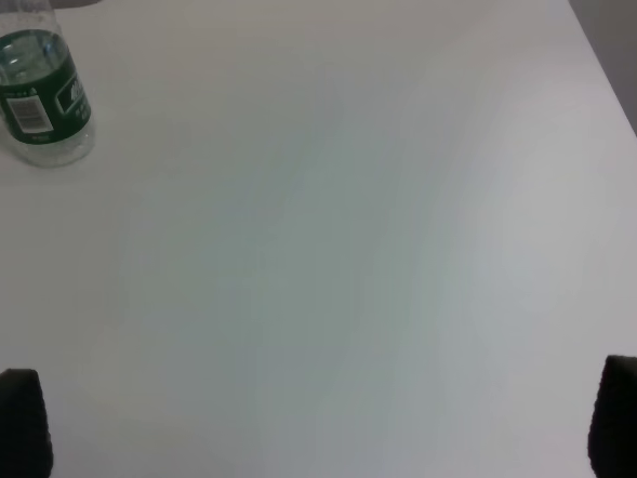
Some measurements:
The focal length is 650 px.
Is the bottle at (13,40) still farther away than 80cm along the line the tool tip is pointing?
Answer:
No
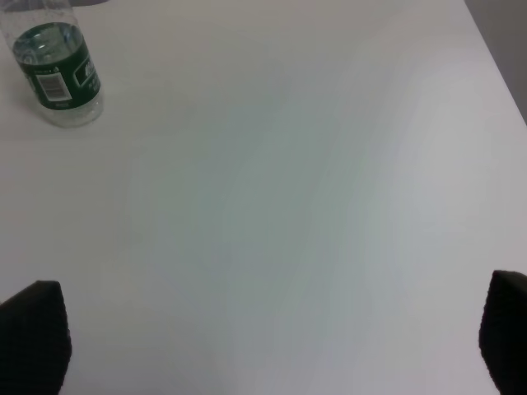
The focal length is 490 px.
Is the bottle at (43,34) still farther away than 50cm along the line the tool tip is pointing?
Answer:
No
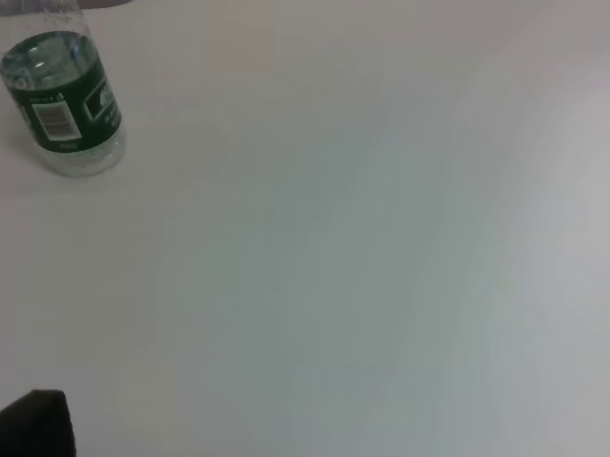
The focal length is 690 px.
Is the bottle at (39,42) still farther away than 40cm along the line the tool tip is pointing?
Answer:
No
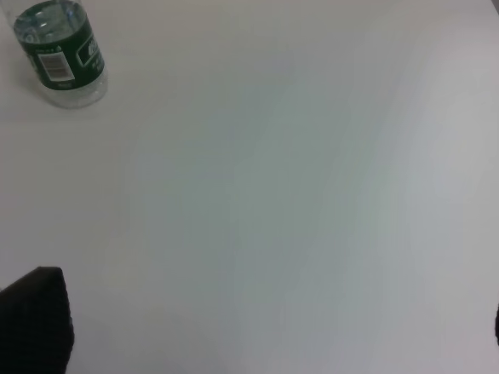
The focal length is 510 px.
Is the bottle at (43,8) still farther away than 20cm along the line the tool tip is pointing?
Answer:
Yes
